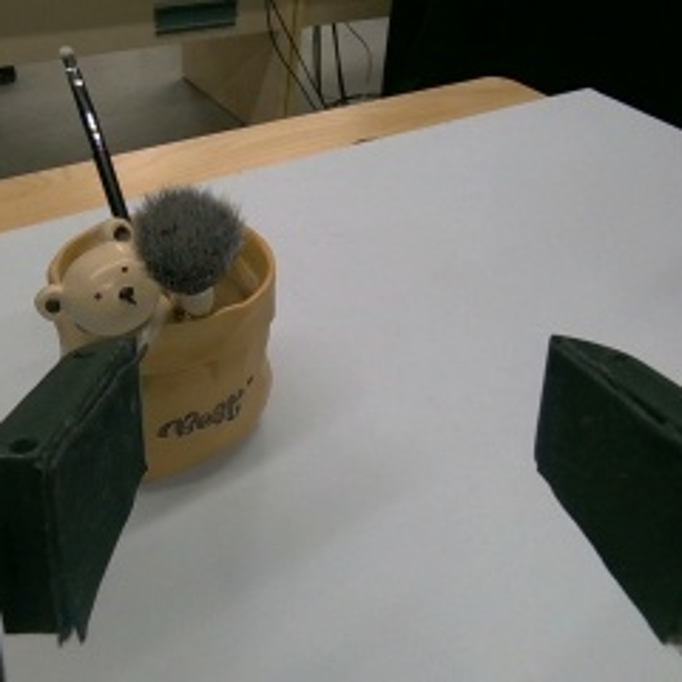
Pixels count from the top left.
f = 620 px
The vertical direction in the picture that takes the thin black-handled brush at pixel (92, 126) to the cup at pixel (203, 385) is down.
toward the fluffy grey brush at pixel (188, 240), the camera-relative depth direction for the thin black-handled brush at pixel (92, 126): closer
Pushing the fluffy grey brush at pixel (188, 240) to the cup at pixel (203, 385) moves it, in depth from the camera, farther
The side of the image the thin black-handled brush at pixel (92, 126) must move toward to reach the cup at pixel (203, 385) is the right.
